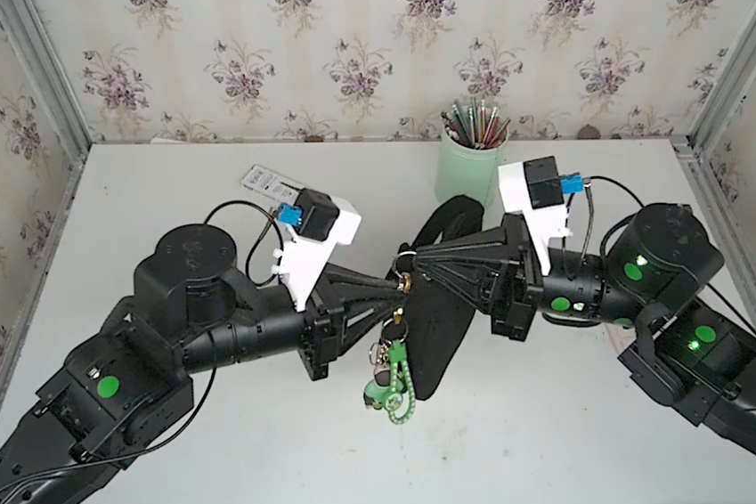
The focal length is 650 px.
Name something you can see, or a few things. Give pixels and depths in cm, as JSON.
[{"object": "black knitted shoulder bag", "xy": [434, 324], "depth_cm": 55.7}, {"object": "green charm keychain", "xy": [396, 399], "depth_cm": 62.7}, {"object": "green pencil cup", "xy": [459, 166], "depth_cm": 105.5}, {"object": "coloured pencils bunch", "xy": [478, 126], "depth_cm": 107.3}]
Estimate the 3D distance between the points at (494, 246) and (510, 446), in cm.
43.9
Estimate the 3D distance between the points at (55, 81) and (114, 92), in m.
0.10
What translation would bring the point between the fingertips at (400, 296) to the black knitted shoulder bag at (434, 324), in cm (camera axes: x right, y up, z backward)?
2.8, -1.9, 3.4
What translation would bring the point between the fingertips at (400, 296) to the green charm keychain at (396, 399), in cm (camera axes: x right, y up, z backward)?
-0.2, -10.4, -3.6
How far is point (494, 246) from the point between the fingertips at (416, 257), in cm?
6.9
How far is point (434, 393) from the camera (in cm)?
67.9
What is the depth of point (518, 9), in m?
1.08
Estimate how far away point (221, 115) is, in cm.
123.3
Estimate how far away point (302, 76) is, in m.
1.16
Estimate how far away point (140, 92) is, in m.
1.19
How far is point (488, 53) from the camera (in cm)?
114.5
